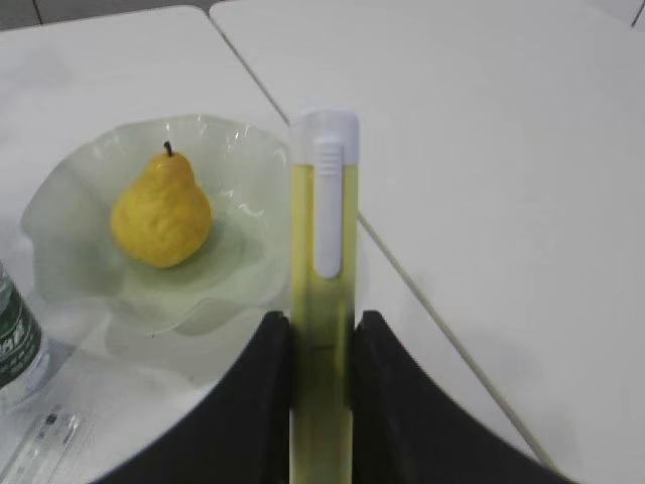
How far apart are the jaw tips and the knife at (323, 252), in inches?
From the end effector fingertips to the knife at (323, 252) it is 1.0 in.
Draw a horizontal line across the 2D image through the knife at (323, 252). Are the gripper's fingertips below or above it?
In the 2D image, the gripper's fingertips are below the knife at (323, 252).
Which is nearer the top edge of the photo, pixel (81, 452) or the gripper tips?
The gripper tips are closer to the top edge than pixel (81, 452).
